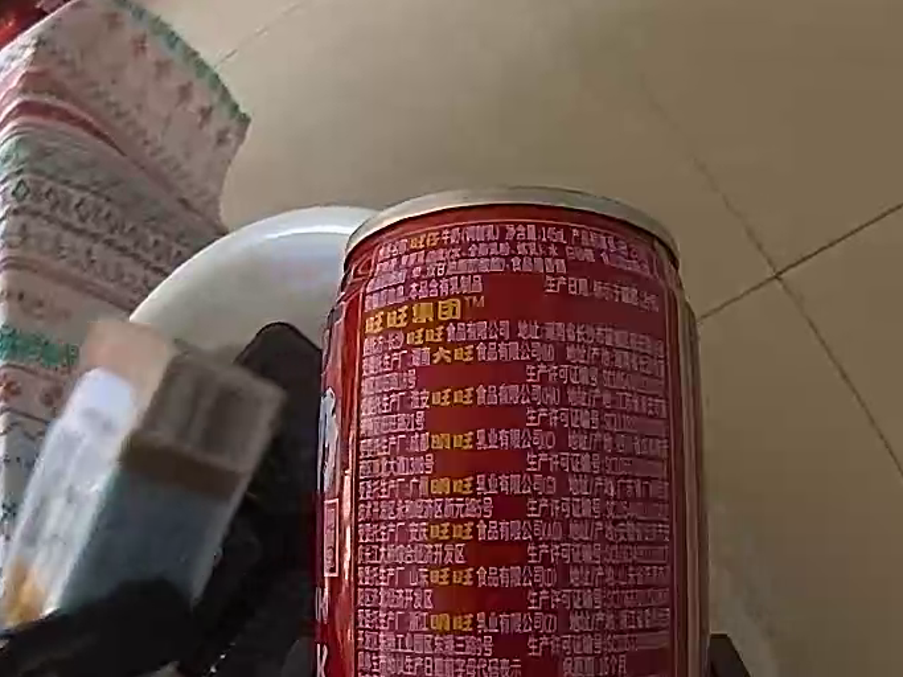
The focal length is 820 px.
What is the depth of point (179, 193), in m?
0.458
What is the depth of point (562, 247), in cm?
9.2
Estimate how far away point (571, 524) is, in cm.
8.6
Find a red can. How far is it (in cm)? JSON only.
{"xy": [512, 550], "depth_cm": 8.5}
